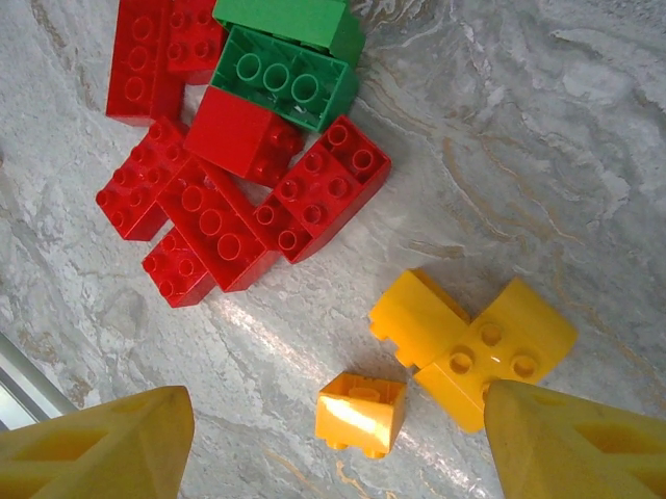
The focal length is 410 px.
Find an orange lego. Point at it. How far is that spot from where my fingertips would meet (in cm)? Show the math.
Where the fingertips would meet: at (339, 403), depth ≈ 9.3 cm
Orange lego: at (518, 338), depth ≈ 15.3 cm
Ahead = object depth − fingertip depth = 15.3 − 9.3 = 6.0 cm
Right of the fingertips ≈ 6.9 cm
Down from the fingertips ≈ -0.2 cm
Straight-line distance = √(ahead² + right² + down²) = √(6.0² + 6.9² + (-0.2)²) = 9.1 cm
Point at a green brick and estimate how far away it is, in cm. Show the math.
Location: (304, 85)
Opposite edges: (221, 56), (350, 104)
Span in pixels = √((350 − 221)² + (104 − 56)²) = 138 px
Actual span ≈ 6.7 cm
Distance = focal length × actual span / span in pixels = 410 × 6.7 / 138 = 19.9 cm
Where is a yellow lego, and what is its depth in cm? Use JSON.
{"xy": [359, 410], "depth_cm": 16.0}
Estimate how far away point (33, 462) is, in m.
0.061
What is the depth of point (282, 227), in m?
0.193
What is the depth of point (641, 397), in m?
0.156
